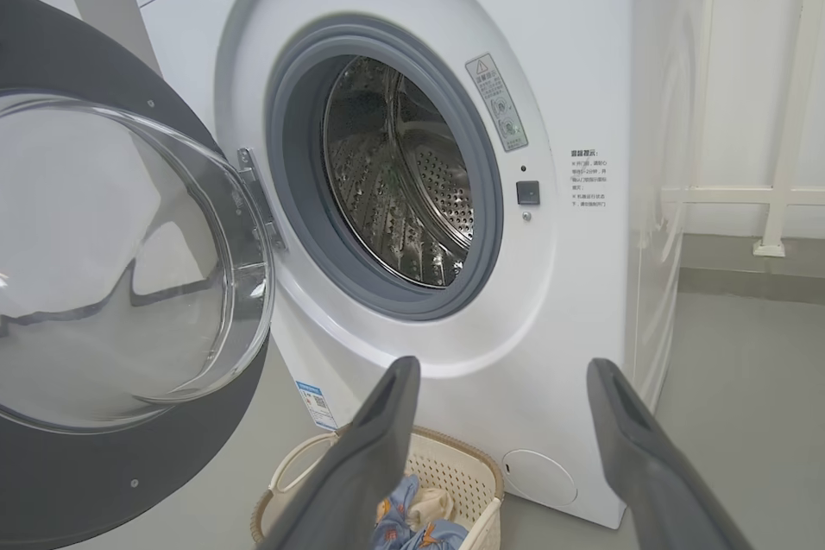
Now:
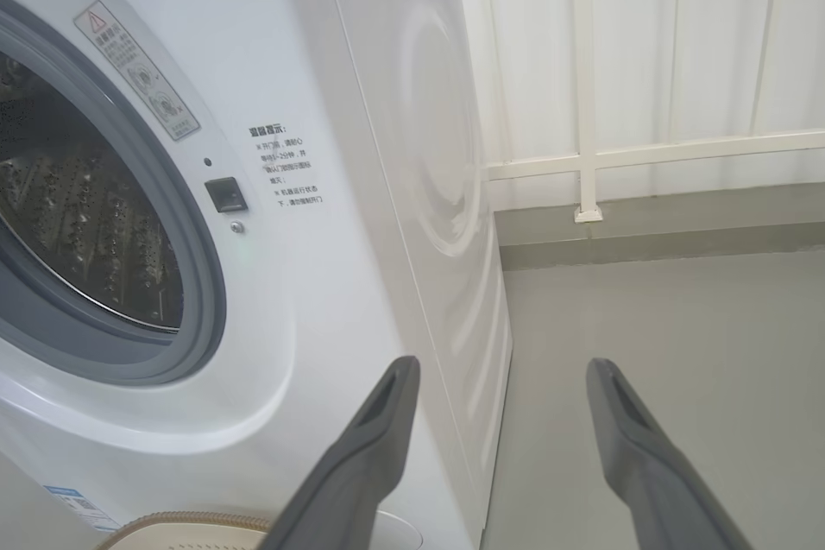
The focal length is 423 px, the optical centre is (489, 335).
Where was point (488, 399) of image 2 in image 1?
[648, 397]
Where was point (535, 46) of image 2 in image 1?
[746, 79]
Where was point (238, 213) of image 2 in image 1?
[531, 206]
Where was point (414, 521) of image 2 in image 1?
[575, 477]
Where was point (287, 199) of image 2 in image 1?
[579, 201]
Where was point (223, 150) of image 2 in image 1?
[543, 162]
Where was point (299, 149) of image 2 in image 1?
[602, 168]
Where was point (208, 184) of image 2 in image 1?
[518, 183]
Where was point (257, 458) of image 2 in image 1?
[471, 391]
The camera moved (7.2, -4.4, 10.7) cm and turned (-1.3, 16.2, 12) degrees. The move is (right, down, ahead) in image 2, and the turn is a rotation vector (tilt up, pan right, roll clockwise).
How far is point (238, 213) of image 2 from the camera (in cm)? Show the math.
Match in image 1: (531, 206)
Lens distortion: small
Without the rotation = (531, 206) rotated by (1.3, -16.2, -12) degrees = (381, 199)
Parallax in x = 381 - 238 = 143 px
Pixels from centre = 381 - 489 = -108 px
Depth = (focal length * move right - pixels from centre * move ahead) / parallax = (423 * 7.2 - (-108) * 10.7) / 143 = (3045.6 - (-1155.6)) / 143 = 4201.2 / 143 = 29.4 cm
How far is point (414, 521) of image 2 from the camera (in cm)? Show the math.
Match in image 1: (575, 477)
Lens distortion: small
Without the rotation = (575, 477) rotated by (1.3, -16.2, -12) degrees = (481, 455)
Parallax in x = 481 - 414 = 67 px
Pixels from centre = 481 - 489 = -8 px
Depth = (focal length * move right - pixels from centre * move ahead) / parallax = (423 * 7.2 - (-8) * 10.7) / 67 = (3045.6 - (-85.6)) / 67 = 3131.2 / 67 = 46.7 cm
